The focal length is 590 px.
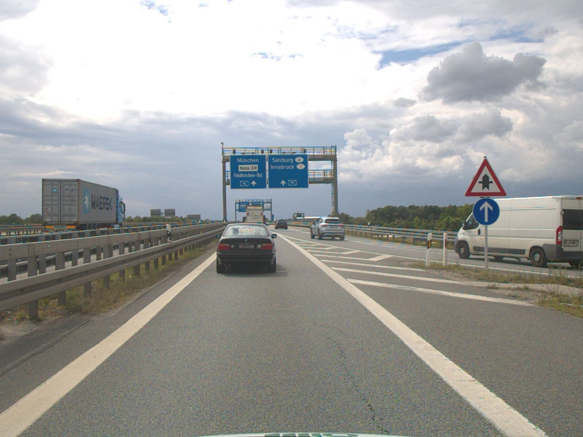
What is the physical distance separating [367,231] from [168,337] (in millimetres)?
43082

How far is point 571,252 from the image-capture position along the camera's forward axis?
64.8 ft

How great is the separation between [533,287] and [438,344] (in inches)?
295

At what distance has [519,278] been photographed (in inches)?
600

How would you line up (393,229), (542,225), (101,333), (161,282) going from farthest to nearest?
(393,229), (542,225), (161,282), (101,333)

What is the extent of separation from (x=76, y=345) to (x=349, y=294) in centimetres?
611

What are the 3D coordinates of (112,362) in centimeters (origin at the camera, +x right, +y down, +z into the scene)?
(-195, 150, 640)

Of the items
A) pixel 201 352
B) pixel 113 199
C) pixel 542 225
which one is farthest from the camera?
pixel 113 199

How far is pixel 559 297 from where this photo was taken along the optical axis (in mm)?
11146

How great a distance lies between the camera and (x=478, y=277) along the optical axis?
52.6ft

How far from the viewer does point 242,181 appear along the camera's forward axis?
249 feet

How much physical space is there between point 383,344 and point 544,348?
188 centimetres

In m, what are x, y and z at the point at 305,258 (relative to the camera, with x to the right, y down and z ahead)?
(0.53, 1.46, 22.34)

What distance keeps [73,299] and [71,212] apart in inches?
1160

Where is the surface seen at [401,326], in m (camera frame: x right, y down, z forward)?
(1.58, 1.49, 8.51)

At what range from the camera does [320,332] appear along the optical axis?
26.6 feet

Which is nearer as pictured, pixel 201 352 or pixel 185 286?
pixel 201 352

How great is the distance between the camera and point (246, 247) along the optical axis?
14999 mm

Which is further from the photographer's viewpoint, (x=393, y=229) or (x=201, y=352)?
(x=393, y=229)

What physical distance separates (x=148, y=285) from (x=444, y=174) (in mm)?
8747

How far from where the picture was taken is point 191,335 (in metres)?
7.83

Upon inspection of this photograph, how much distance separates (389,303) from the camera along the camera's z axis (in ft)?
35.2

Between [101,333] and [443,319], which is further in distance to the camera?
[443,319]
